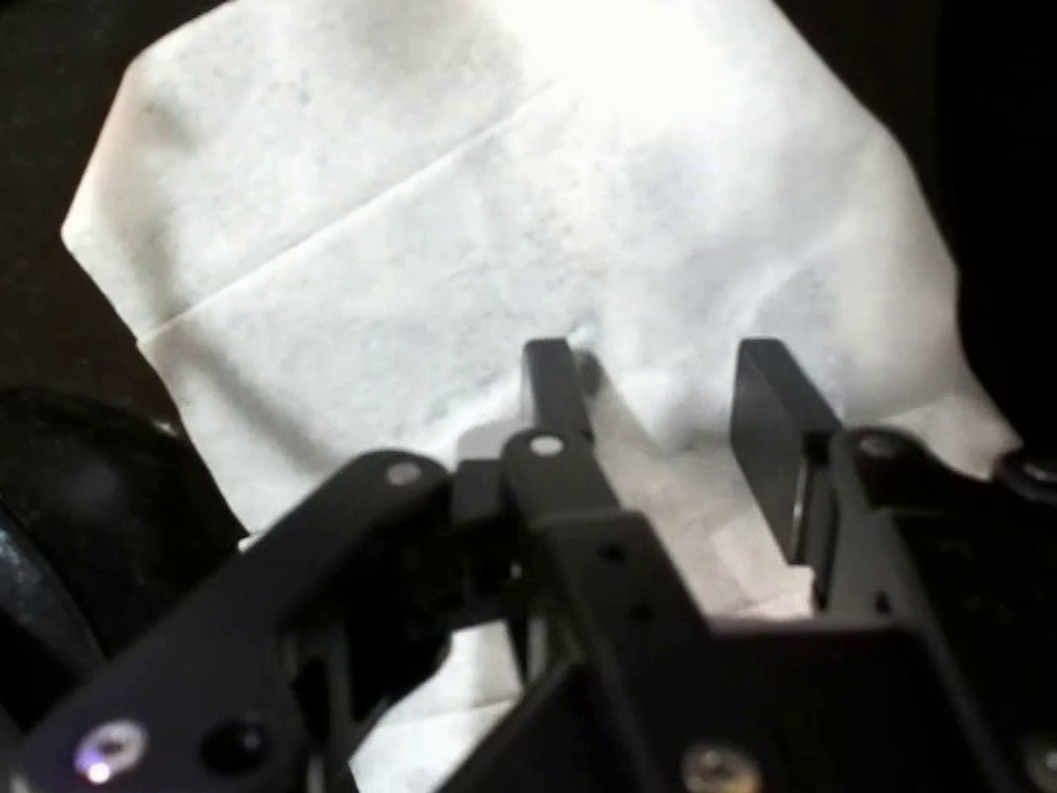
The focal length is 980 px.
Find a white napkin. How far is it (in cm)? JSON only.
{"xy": [506, 135], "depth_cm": 17.8}
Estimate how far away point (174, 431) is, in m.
0.192
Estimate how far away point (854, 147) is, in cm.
16.4
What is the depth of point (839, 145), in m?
0.164
